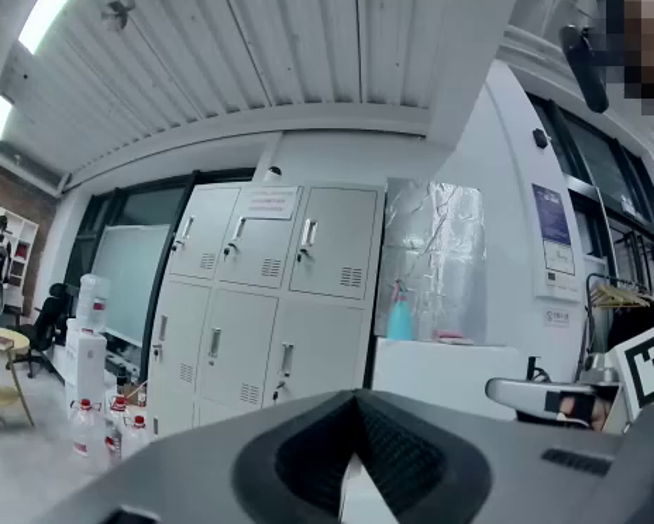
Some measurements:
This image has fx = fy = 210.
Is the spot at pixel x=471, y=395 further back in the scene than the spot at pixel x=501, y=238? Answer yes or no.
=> no
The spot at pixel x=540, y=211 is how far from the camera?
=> Close to 42.8 in.
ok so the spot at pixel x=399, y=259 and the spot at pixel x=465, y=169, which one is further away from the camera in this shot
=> The spot at pixel x=465, y=169, it's more distant.
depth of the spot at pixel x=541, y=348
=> Roughly 33.1 in from the viewpoint.
